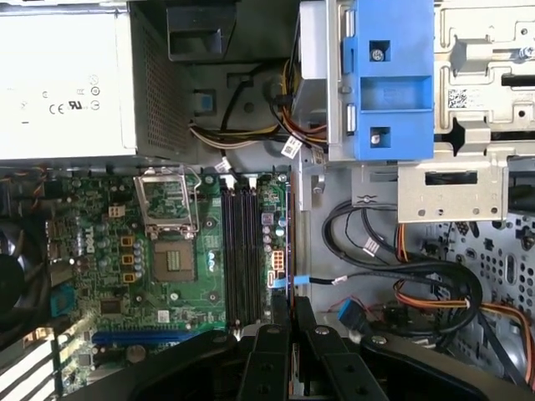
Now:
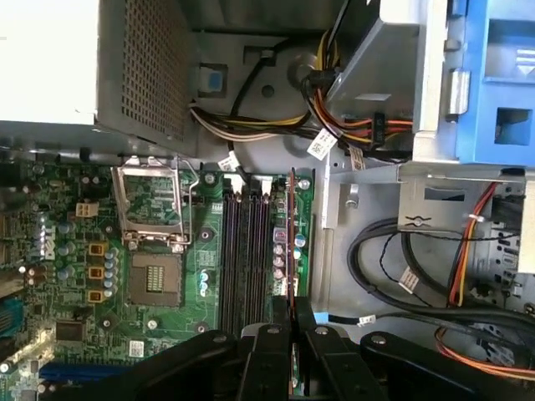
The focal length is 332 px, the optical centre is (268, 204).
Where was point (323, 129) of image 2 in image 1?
[291, 136]
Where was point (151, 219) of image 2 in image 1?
[166, 214]
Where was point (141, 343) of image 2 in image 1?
[167, 312]
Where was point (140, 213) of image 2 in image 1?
[157, 211]
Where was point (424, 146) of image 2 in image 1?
[335, 151]
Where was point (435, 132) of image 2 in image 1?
[340, 142]
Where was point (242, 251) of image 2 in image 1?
[238, 233]
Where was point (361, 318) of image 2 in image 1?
[336, 279]
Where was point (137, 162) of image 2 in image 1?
[153, 172]
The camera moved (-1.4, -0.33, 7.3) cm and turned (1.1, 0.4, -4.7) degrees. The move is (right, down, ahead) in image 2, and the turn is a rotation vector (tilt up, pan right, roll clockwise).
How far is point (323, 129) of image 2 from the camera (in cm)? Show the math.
In image 1: (291, 136)
Lens distortion: small
Without the rotation = (291, 136) rotated by (-1.1, -0.4, 4.7) degrees = (294, 145)
Shift in x = 294 - 323 = -29 px
Pixels from centre = 294 - 268 = 26 px
Depth = (focal length · move right - pixels from centre · move ahead) / shift = (332 · (-1.4) - 26 · 7.3) / (-29) = (-464.8 - 189.8) / (-29) = -654.6 / (-29) = 22.6 cm
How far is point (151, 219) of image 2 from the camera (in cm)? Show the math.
In image 1: (166, 214)
Lens distortion: small
Without the rotation = (166, 214) rotated by (-1.1, -0.4, 4.7) degrees = (163, 212)
Shift in x = 163 - 151 = 12 px
Pixels from centre = 163 - 268 = -105 px
Depth = (focal length · move right - pixels from centre · move ahead) / shift = (332 · (-1.4) - (-105) · 7.3) / 12 = (-464.8 - (-766.5)) / 12 = 301.7 / 12 = 25.1 cm
